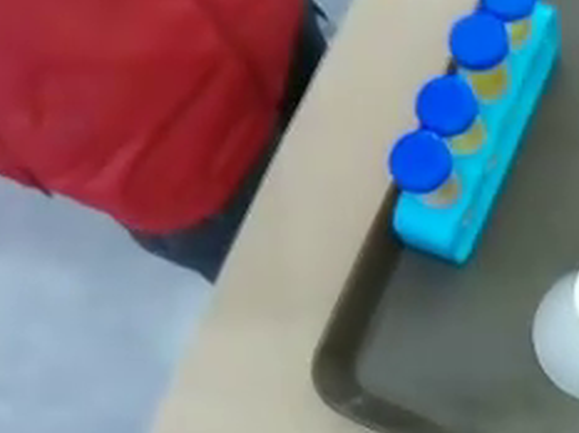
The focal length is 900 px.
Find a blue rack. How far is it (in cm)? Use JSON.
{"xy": [446, 232], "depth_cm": 54.1}
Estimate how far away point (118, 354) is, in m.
1.627
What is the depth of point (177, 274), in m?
1.629
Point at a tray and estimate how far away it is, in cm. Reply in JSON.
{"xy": [423, 357], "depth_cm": 58.6}
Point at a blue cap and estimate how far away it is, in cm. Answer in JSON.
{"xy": [418, 160], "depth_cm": 48.6}
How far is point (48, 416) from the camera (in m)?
1.635
